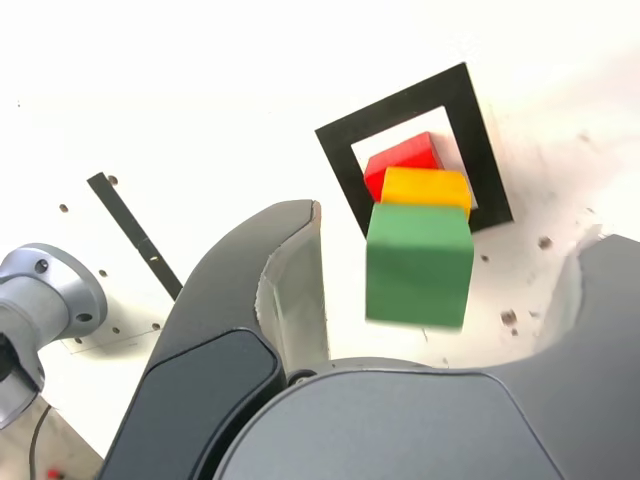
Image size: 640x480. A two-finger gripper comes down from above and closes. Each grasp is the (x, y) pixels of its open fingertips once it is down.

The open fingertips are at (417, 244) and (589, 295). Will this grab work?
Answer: No

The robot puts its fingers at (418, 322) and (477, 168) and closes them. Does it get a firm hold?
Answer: Yes

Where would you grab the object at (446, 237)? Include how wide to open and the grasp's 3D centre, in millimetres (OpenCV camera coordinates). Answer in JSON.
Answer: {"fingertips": [[349, 233], [491, 236]], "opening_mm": 65, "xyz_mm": [47, -2, 184]}

